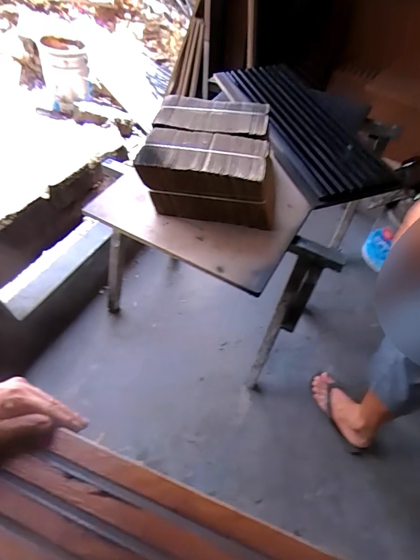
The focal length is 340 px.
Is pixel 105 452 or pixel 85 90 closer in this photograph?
pixel 105 452

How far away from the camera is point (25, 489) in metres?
0.35

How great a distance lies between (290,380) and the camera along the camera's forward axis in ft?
4.23

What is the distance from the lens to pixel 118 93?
2.40 metres

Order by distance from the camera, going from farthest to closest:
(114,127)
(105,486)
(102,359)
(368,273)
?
(114,127)
(368,273)
(102,359)
(105,486)

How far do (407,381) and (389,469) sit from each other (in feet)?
1.57

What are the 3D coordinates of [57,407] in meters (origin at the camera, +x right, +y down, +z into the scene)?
(-0.173, 0.145, 0.391)

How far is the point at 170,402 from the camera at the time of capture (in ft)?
4.03

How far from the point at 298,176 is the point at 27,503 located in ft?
3.46

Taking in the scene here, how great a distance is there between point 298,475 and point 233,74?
1.49 metres

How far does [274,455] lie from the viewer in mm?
1115

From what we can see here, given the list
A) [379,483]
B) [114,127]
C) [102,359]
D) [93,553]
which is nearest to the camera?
[93,553]

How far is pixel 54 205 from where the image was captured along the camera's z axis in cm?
172.1

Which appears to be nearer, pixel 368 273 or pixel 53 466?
pixel 53 466

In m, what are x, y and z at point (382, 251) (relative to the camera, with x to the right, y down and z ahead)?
(0.755, -0.124, 1.506)

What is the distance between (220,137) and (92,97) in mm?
1838

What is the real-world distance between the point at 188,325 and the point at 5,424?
105.4cm

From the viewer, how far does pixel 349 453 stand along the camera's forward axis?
113.0 centimetres

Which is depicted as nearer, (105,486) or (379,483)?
(105,486)

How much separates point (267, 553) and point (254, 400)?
0.93 meters

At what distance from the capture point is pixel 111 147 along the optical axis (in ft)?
7.26

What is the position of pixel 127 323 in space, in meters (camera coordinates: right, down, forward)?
(-0.343, 0.179, 1.432)

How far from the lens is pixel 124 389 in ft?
4.16
